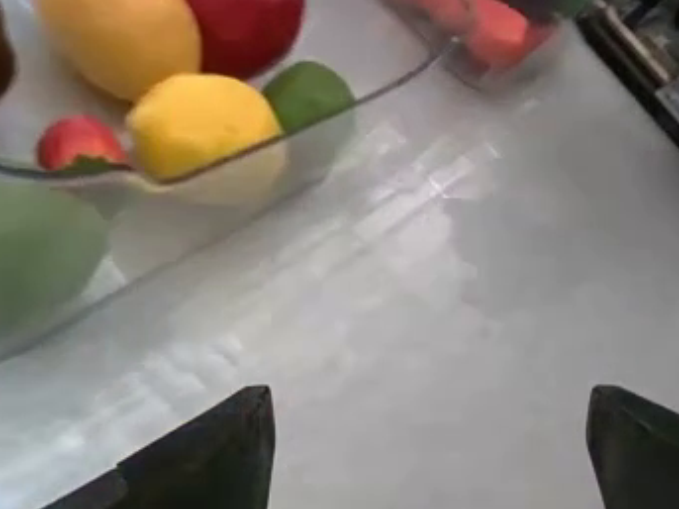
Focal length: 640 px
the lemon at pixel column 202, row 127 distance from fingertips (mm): 181
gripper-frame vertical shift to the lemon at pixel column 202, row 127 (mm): 36 up
